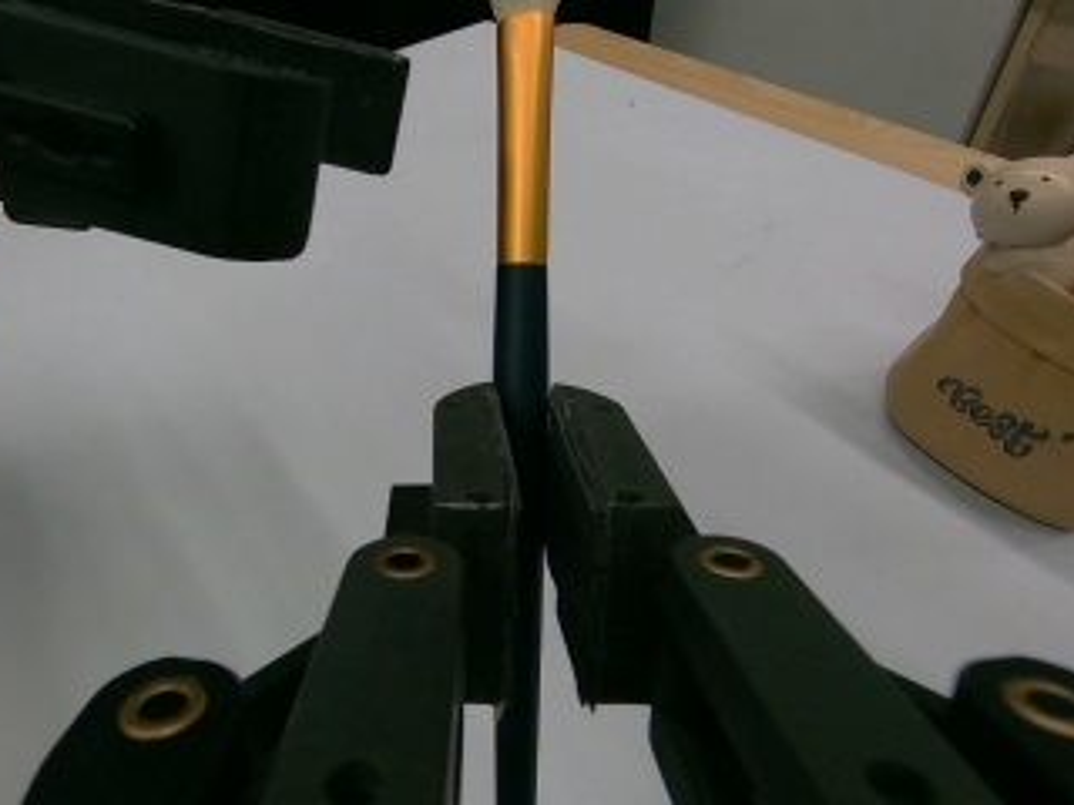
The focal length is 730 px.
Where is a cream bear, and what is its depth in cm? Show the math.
Position in the image: (1035, 192)
Edges: (1039, 160), (1062, 285)
Size in the image = sqrt((1062 - 1039)**2 + (285 - 160)**2) = 127 px
Physical size ~ 3.5 cm
Depth = focal length * physical size / size in the image = 730 * 3.5 / 127 = 20.1 cm
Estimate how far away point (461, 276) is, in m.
0.353
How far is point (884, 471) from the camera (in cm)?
25.2
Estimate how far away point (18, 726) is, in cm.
20.7
